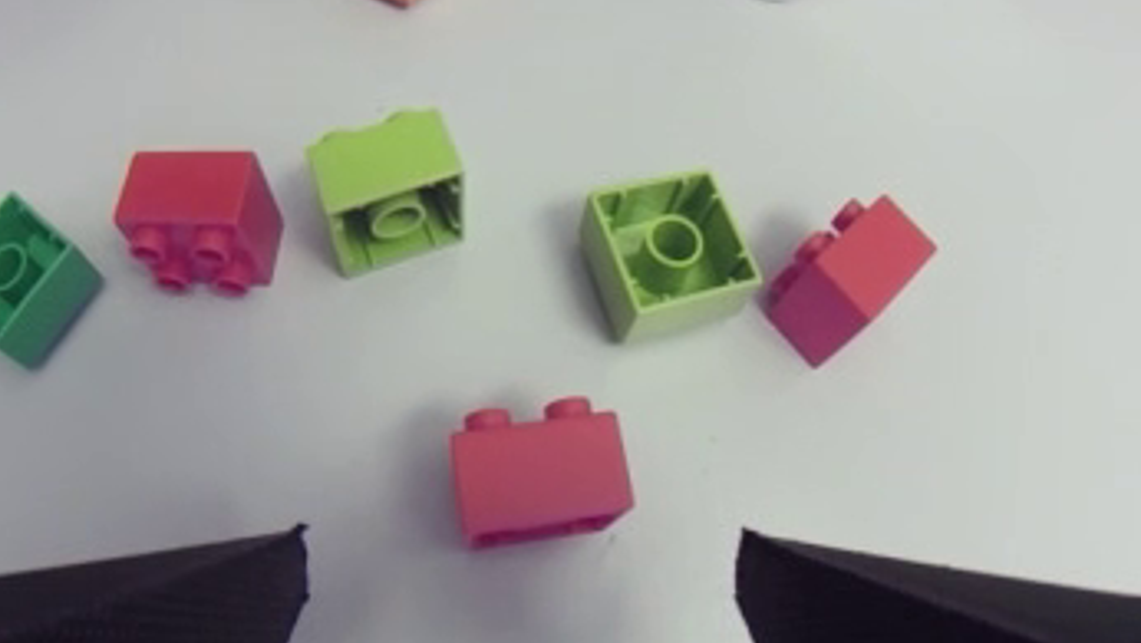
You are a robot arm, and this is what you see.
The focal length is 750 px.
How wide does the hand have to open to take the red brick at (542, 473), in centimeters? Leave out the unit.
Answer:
2.2
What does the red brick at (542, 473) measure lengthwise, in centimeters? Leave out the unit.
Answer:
3.1
